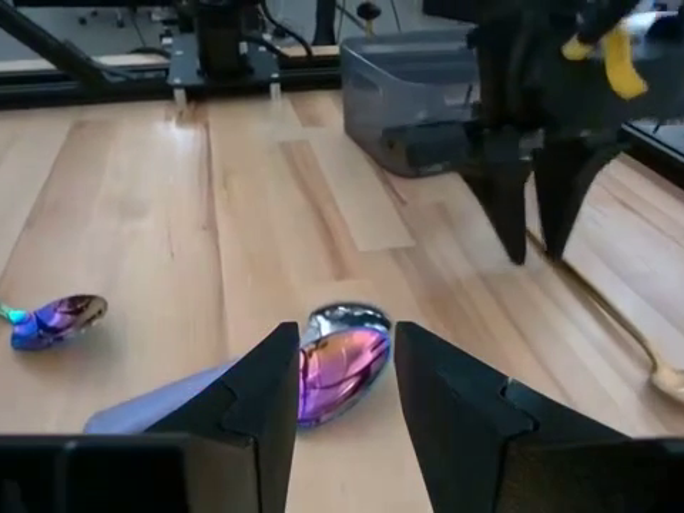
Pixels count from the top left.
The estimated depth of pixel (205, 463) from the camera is 1.3 inches.
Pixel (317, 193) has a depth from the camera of 14.6 inches.
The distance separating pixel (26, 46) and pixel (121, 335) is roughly 15.0 inches.
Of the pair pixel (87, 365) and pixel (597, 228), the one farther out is pixel (597, 228).
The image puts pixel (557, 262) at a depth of 12.6 inches.
